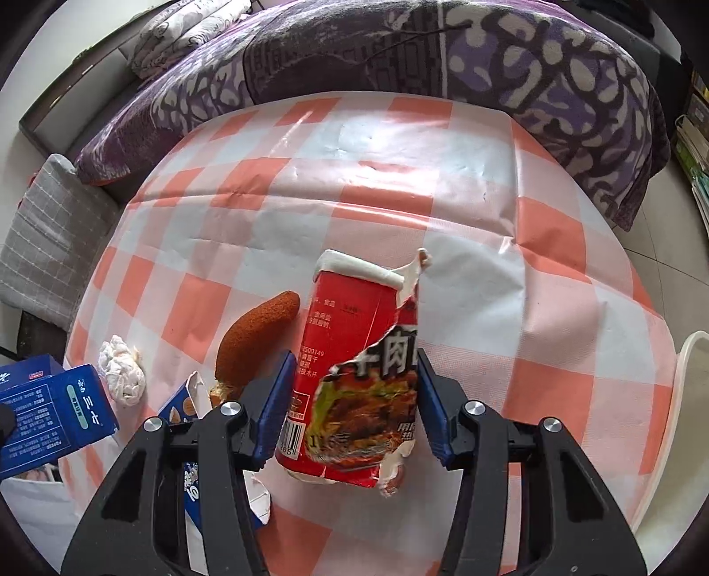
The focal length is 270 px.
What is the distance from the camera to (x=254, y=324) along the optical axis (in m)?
0.13

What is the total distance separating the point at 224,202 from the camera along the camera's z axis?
0.19 m

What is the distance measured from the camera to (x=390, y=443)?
3.54 inches

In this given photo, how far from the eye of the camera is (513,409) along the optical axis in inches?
3.97

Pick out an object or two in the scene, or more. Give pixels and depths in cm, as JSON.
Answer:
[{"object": "torn red paper noodle cup", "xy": [358, 377], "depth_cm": 9.1}]

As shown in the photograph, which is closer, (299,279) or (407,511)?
(407,511)

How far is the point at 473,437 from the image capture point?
0.219 feet

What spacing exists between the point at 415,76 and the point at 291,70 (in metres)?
0.15

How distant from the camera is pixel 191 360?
0.517 feet

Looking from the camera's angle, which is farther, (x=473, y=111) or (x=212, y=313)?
(x=473, y=111)

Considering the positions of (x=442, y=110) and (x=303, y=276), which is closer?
(x=303, y=276)

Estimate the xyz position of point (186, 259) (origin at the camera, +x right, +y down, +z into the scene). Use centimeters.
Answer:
(-13.6, -2.4, 19.0)

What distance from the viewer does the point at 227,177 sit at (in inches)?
8.13

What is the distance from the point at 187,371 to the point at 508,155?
279mm

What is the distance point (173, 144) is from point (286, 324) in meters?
0.54

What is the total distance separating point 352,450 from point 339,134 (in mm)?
218

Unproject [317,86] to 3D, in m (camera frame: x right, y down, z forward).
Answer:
(-0.045, -0.245, 0.261)

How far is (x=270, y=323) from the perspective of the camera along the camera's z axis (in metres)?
0.14
